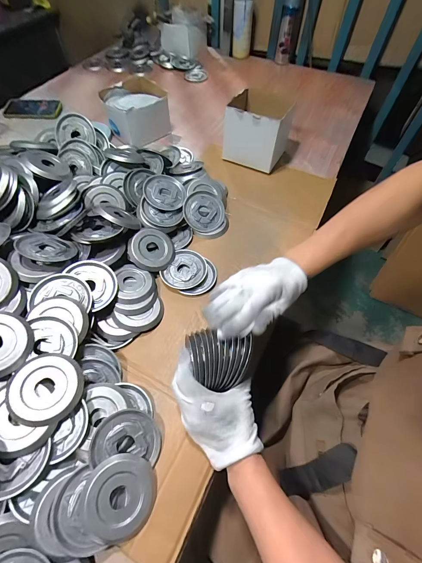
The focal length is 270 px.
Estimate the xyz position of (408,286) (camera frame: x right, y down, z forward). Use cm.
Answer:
(90.8, 2.3, 124.7)

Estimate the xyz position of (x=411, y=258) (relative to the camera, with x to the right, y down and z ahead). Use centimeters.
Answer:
(87.6, -10.3, 118.7)

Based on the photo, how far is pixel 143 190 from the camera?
0.545 m

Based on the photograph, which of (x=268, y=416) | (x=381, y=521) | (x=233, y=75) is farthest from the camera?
(x=233, y=75)

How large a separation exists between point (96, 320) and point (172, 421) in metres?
0.190

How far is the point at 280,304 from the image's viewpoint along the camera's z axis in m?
0.383

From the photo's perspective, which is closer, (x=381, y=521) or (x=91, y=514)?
(x=381, y=521)

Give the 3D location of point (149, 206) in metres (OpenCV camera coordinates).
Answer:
(-0.122, -0.149, 0.538)

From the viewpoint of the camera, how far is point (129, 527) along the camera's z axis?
31.0 centimetres

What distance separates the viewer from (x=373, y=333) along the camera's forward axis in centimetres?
126.7

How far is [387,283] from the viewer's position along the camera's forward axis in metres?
1.266

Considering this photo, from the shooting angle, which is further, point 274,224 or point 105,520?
point 274,224

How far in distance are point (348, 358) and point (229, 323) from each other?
24.9cm

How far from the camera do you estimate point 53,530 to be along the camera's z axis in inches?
11.70

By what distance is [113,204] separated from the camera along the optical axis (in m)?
0.542

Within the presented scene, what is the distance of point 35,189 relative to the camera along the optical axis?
500mm

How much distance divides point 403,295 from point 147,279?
1.288 m

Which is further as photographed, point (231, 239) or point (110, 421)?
point (231, 239)

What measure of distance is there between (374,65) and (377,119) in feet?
0.611

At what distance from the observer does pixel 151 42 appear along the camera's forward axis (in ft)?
4.337

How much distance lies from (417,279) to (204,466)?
4.254ft

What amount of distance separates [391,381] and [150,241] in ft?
1.350

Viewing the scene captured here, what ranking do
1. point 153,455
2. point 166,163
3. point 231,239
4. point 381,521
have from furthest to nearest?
1. point 166,163
2. point 231,239
3. point 153,455
4. point 381,521
